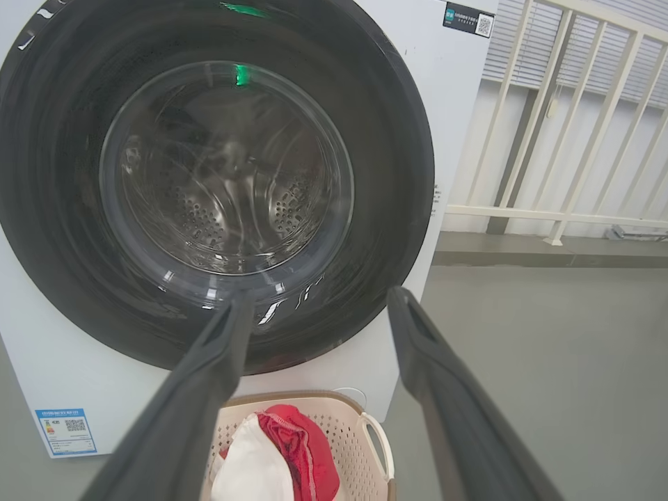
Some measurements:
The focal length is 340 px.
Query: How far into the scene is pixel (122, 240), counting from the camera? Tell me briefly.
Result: About 16.1 inches.
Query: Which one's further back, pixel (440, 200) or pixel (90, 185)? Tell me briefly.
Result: Pixel (440, 200) is the farther one.
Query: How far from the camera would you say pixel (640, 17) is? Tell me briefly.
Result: I'd estimate 47.1 inches.
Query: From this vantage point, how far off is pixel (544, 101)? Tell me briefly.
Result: It's about 53.6 inches away.
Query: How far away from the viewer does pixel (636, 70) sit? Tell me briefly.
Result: Approximately 50.3 inches.
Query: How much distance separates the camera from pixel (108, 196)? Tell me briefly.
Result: The depth is 15.0 inches.
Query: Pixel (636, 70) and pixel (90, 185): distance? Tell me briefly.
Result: Around 70.3 inches, point to point.
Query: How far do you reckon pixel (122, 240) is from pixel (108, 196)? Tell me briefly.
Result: My estimate is 2.3 inches.
